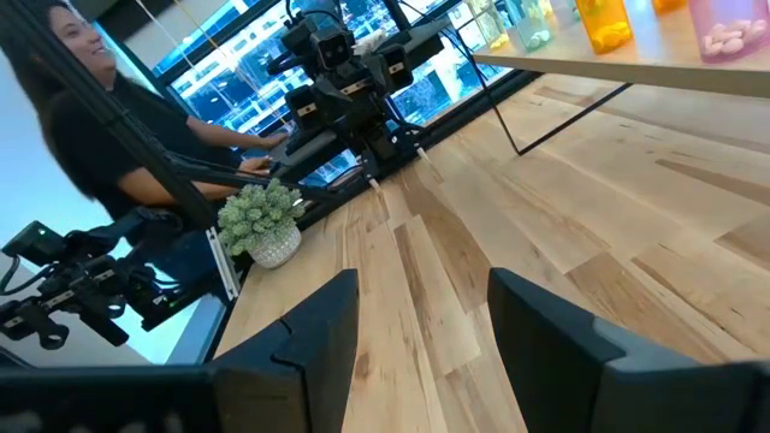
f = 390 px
Give the lateral move that would center the gripper on the orange bottle at (x=610, y=24). [centimeters] Round it. Positive means right.
12
Give the lateral move that would center the gripper on the pink bottle at (x=730, y=22). [centimeters] Round it. Count right as positive.
13
Need depth of the pink bottle at (x=730, y=22) from the camera. [centimeters] Round it.
16
How far is it, along the gripper's heading, from the fingertips to the orange bottle at (x=610, y=24) (centimeters)? Round it.
16
